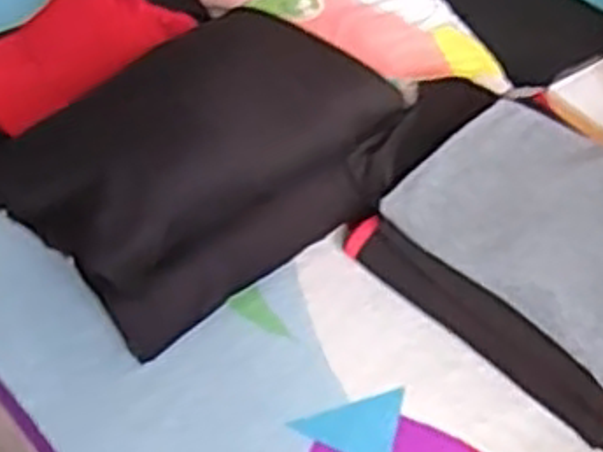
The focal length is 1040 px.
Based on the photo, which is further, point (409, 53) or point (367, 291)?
point (409, 53)

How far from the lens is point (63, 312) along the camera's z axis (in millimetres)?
818

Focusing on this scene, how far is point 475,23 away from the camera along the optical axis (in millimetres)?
1048

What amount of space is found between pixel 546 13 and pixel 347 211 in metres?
0.38

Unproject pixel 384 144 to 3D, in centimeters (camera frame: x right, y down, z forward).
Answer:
(6.8, -6.6, 84.7)

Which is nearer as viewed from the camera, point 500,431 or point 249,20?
point 500,431

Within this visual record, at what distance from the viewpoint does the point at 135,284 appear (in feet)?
2.49

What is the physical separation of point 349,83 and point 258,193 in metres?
0.13

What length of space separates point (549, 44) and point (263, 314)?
1.445ft

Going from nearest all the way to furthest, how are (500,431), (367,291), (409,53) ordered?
(500,431) < (367,291) < (409,53)

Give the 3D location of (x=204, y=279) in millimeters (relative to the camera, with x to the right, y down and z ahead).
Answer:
(-75, 41, 801)

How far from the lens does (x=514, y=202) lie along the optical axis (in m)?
0.76

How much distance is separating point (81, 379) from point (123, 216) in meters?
0.14

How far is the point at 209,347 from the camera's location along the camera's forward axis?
791 millimetres

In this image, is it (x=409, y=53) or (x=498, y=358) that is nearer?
(x=498, y=358)

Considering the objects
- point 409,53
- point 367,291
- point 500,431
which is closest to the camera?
point 500,431

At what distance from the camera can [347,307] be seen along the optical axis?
82.5cm

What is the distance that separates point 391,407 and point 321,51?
293 millimetres

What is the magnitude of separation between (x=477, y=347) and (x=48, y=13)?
528mm

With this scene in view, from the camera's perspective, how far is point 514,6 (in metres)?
1.08

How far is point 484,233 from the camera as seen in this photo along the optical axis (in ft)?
2.46

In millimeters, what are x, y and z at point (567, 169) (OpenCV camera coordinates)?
(196, -42, 773)

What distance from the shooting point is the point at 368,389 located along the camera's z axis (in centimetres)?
76.5
